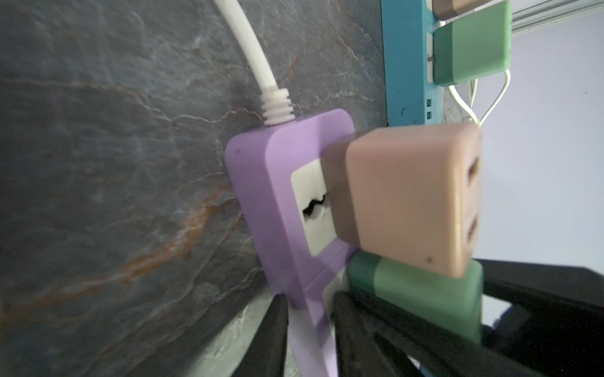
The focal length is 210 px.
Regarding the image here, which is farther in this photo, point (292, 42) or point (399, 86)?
point (399, 86)

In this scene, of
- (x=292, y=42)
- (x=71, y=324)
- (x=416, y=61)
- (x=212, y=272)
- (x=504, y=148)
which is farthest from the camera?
(x=504, y=148)

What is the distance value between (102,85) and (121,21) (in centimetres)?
1.9

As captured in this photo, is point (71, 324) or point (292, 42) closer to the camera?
point (71, 324)

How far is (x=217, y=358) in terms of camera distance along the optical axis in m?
0.09

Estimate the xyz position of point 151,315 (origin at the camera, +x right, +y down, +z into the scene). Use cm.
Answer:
(-5.3, 4.2, 7.3)

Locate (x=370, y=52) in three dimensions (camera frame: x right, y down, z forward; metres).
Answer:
(0.050, -0.096, 0.165)

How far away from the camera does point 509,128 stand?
0.52m

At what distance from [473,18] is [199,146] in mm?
203

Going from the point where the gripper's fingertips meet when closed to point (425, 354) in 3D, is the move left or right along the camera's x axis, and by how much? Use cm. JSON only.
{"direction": "right", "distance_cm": 3.8}

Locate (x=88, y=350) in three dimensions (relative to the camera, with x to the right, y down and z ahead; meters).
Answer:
(-0.064, 0.045, 0.062)

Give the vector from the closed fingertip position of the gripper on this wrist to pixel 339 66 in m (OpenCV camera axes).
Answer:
(0.023, -0.123, 0.044)

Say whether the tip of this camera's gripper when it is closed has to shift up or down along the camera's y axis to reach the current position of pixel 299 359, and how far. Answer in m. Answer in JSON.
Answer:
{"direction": "down", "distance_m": 0.034}

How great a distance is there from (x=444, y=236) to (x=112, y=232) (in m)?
0.10

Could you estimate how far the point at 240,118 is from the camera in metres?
0.09

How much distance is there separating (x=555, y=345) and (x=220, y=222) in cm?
13.8

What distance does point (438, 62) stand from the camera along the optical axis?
173mm

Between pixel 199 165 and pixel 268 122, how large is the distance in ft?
0.10

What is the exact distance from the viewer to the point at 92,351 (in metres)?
0.06

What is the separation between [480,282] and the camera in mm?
73

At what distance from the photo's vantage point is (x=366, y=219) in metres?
0.08

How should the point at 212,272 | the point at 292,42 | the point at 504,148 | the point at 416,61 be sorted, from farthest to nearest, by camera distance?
1. the point at 504,148
2. the point at 416,61
3. the point at 292,42
4. the point at 212,272

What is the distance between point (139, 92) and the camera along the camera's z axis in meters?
0.07

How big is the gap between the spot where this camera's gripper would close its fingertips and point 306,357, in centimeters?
2.8

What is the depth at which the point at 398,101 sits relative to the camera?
0.18 meters

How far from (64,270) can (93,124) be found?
0.126 feet
